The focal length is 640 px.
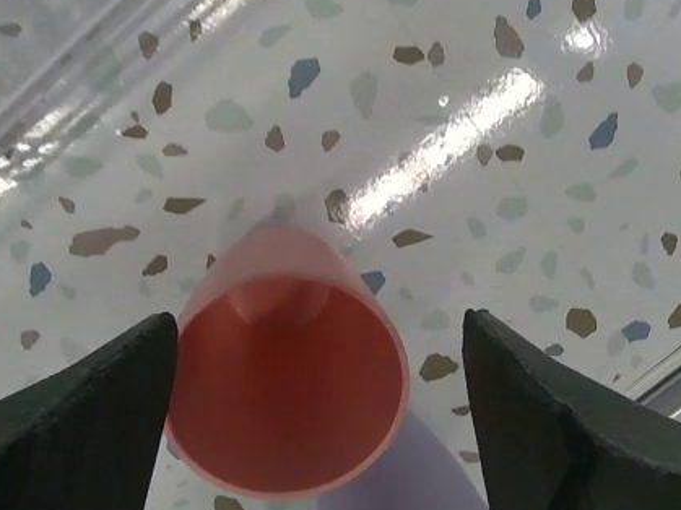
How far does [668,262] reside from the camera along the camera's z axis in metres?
0.321

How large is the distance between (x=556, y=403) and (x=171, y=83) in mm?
228

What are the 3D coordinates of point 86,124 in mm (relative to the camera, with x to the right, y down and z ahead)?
(-109, -56, 270)

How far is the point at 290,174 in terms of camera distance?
0.286 meters

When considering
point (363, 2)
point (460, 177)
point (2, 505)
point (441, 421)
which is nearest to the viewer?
point (2, 505)

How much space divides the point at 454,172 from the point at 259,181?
91mm

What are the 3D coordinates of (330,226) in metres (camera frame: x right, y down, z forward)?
(-0.004, -0.013, 0.295)

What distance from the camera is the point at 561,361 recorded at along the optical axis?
0.329 m

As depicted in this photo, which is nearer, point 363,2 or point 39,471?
point 39,471

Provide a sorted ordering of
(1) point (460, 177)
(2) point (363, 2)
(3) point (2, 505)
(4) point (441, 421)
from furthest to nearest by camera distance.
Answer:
1. (4) point (441, 421)
2. (1) point (460, 177)
3. (2) point (363, 2)
4. (3) point (2, 505)

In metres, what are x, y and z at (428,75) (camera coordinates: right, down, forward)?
(0.040, -0.081, 0.281)

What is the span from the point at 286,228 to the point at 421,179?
0.066m

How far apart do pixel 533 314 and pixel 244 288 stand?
145 mm

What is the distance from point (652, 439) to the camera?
0.076 meters

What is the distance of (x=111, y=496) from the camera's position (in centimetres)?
10.7

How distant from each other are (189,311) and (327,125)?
0.124 meters

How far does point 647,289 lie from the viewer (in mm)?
324

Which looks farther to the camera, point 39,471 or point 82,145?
point 82,145

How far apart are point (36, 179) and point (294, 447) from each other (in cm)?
16.0

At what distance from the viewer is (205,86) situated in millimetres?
272

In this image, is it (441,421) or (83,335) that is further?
(441,421)

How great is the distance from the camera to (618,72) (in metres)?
0.290

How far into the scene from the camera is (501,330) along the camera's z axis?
12.6cm
